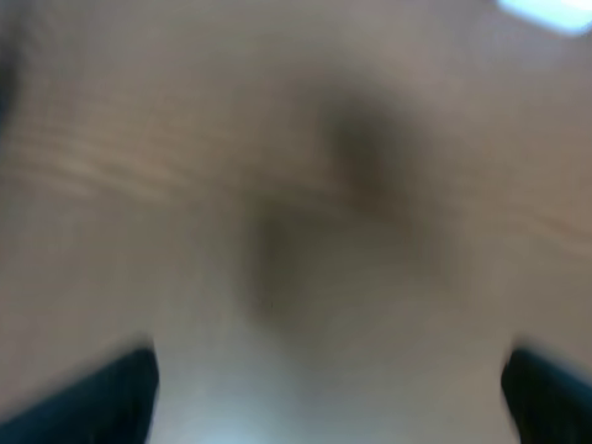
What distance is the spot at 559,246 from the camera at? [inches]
10.3 inches
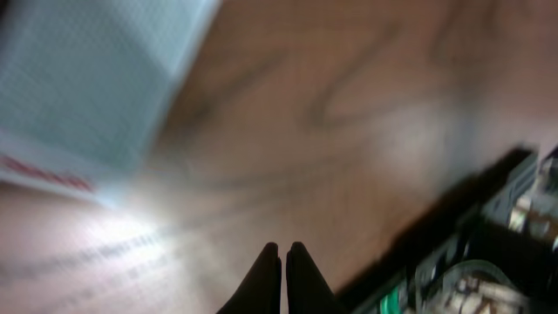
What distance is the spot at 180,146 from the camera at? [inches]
5.7 inches
